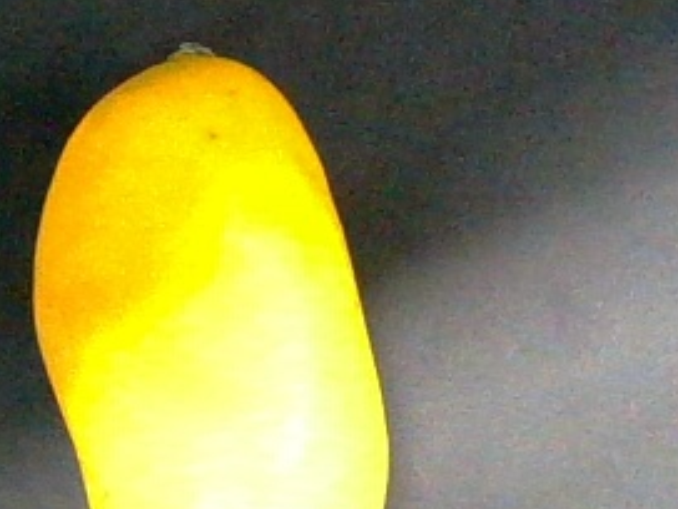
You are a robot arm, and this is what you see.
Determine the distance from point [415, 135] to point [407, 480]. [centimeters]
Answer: 7.3
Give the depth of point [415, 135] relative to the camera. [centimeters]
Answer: 21.9
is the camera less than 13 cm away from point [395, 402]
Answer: No
